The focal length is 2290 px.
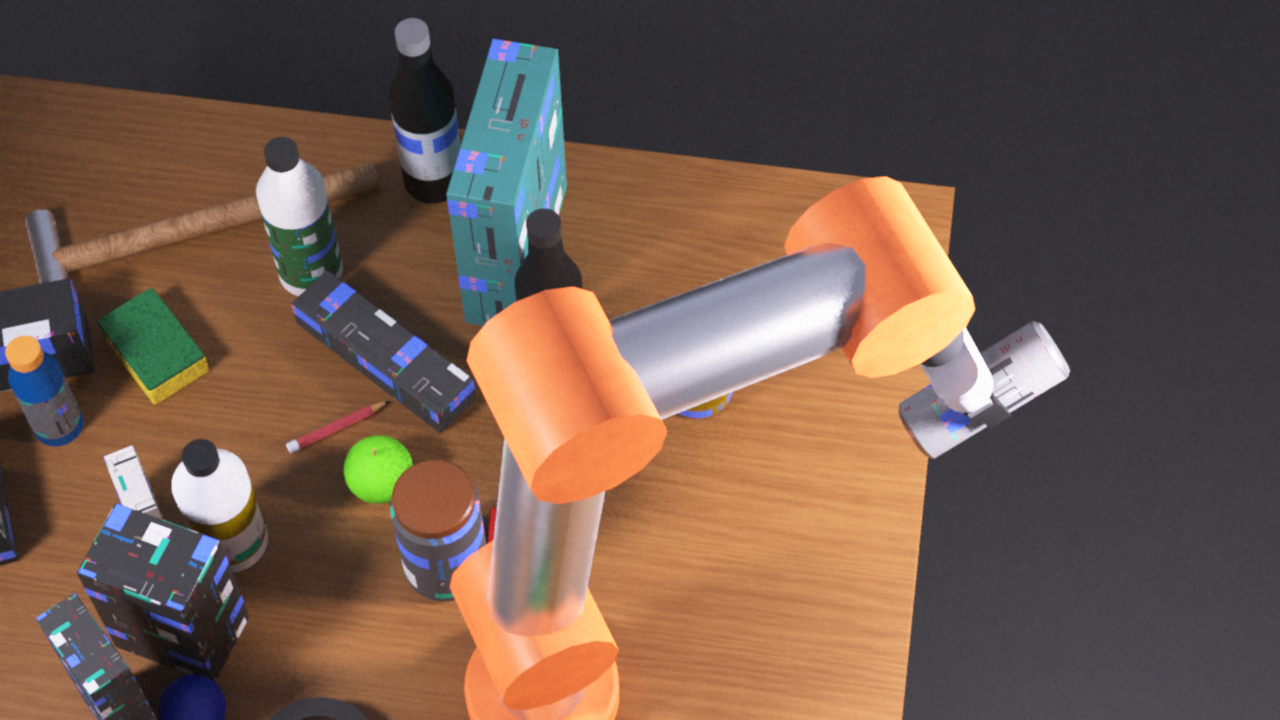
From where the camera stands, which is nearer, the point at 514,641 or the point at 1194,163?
the point at 514,641

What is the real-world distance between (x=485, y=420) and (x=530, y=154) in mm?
262

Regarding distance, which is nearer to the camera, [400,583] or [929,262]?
[929,262]

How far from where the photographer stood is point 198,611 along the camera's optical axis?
1887mm

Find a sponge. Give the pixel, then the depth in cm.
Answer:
[153, 345], 211.9 cm

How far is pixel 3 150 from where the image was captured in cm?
226.9

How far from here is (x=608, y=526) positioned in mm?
2058

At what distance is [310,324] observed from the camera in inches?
84.21

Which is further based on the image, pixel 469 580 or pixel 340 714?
pixel 340 714

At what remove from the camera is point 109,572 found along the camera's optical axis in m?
1.87

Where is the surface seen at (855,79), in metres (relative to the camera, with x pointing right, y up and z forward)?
(0.293, 0.382, 3.121)

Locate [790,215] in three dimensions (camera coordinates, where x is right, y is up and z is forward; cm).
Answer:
(14.6, 14.0, 222.2)

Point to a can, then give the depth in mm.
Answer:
[1013,385], 1822 mm

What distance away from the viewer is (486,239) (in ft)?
6.65

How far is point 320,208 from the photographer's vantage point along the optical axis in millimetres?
2078

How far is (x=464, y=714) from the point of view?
196.9cm

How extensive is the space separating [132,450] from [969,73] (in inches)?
59.21

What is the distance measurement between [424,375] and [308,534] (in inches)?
7.01

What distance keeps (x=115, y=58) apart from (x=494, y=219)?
1.33m
